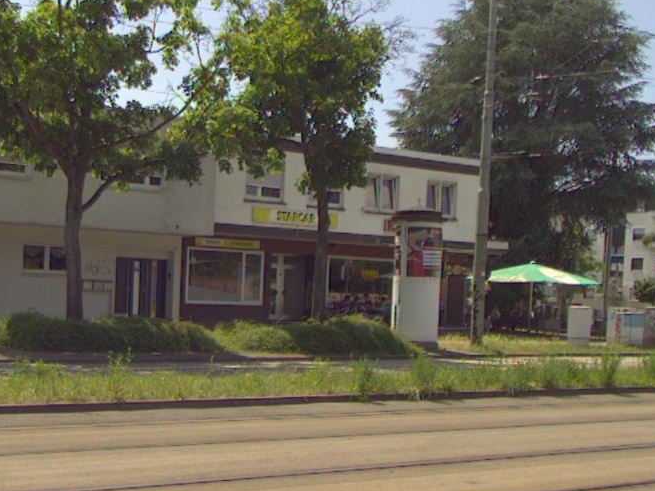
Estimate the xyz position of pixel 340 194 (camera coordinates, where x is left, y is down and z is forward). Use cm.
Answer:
(-37, -185, 3850)

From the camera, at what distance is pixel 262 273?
38.5m

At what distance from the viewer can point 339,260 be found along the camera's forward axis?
4798 cm

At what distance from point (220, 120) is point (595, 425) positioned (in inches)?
537

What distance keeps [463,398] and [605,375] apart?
15.2 ft

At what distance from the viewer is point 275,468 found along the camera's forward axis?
8405 mm

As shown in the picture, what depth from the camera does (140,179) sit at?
107 feet

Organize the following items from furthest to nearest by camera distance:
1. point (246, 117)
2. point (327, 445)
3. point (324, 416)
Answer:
point (246, 117) > point (324, 416) > point (327, 445)

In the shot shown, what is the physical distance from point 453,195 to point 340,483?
35.3m

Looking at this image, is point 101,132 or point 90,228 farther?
point 90,228

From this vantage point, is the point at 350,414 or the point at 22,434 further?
the point at 350,414

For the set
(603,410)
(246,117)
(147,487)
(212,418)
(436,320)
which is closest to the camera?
(147,487)

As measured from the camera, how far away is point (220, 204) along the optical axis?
3461 cm

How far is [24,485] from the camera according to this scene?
6.92 meters

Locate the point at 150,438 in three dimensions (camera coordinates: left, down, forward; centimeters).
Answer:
(174, 184, 957)

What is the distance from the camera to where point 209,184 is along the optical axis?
34.2 m

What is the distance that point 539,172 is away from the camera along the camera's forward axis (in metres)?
54.2

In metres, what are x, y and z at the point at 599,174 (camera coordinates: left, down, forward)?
(-13.26, -3.34, 54.30)

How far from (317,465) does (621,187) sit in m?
49.2

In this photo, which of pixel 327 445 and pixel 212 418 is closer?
pixel 327 445

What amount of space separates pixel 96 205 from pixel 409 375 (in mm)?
18044

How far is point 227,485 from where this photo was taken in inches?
297

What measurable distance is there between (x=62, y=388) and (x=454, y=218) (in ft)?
106
